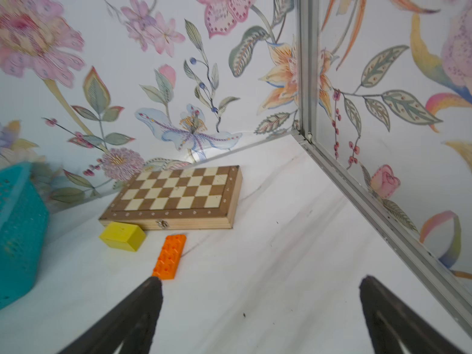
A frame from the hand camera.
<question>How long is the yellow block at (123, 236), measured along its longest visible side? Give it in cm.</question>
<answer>6.6 centimetres</answer>
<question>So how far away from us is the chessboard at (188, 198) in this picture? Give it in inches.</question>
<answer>14.2 inches</answer>
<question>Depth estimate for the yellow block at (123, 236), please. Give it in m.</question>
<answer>0.324 metres</answer>
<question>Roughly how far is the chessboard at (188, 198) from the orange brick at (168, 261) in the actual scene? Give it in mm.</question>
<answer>101 millimetres</answer>
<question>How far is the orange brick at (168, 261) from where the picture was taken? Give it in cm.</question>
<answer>30.1 centimetres</answer>
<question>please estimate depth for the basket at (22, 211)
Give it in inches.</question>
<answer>13.2 inches</answer>
